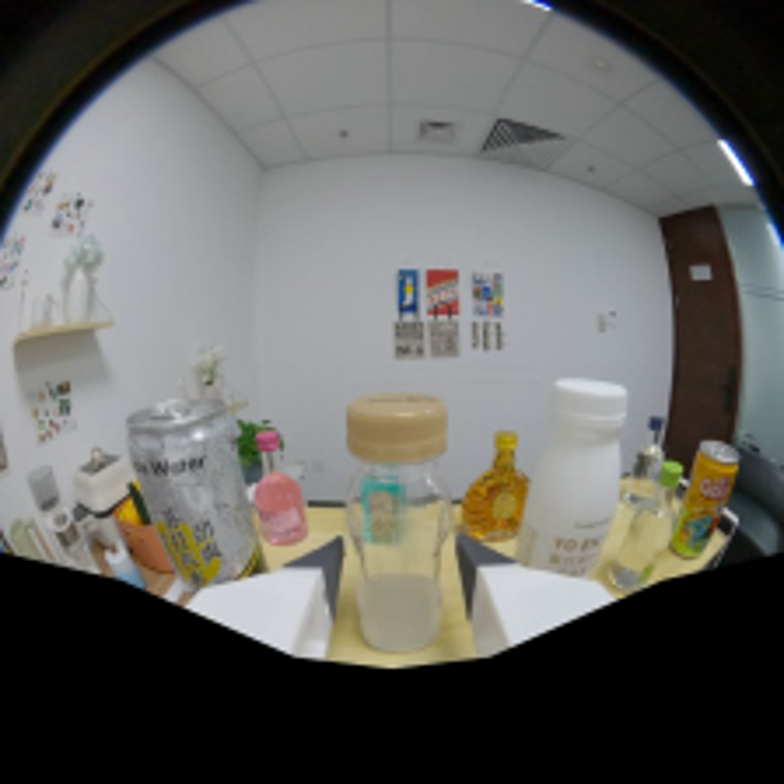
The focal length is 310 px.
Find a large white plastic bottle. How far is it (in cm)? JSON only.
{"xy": [572, 498], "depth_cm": 11.4}
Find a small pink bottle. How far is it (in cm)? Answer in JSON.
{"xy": [278, 495], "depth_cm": 22.5}
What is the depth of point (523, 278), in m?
1.82
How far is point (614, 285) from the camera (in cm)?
181.0
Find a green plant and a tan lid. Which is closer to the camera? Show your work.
Green plant: pixel (246, 446), depth: about 125.2 cm
Tan lid: pixel (386, 425), depth: about 10.1 cm
Comparison: 10.1 < 125.2
Closer: tan lid
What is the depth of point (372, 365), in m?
1.93
